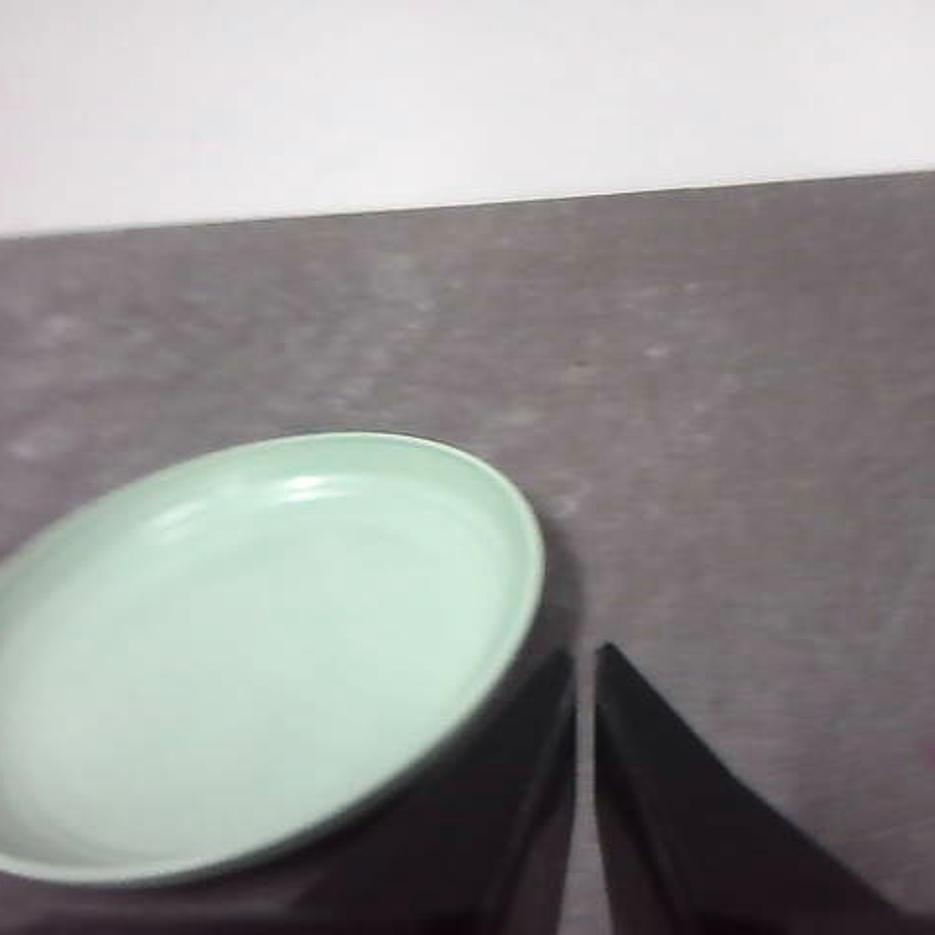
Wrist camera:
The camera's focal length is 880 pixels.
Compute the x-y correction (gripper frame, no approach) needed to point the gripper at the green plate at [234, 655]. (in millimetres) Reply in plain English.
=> The alignment correction needed for the green plate at [234, 655] in the gripper frame is 120 millimetres left and 100 millimetres down.
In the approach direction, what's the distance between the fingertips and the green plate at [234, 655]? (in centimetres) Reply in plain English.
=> Ignoring sideways offset, the green plate at [234, 655] is ahead of the fingertips along the gripper's pointing direction by 15.7 centimetres.
